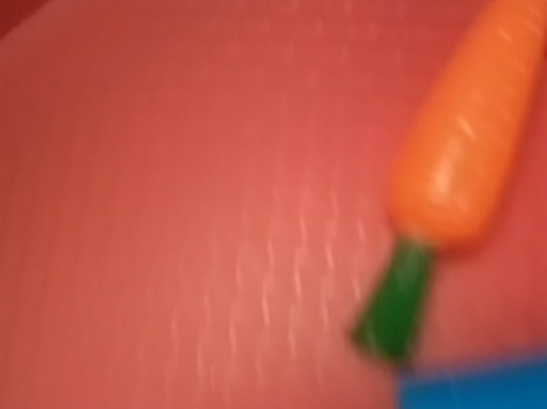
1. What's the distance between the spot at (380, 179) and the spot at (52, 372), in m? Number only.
0.10
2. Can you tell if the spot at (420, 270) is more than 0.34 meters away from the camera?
no
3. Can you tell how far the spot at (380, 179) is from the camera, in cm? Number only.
18
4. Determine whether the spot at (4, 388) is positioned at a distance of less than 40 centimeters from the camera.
yes
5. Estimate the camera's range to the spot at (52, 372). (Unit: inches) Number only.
7
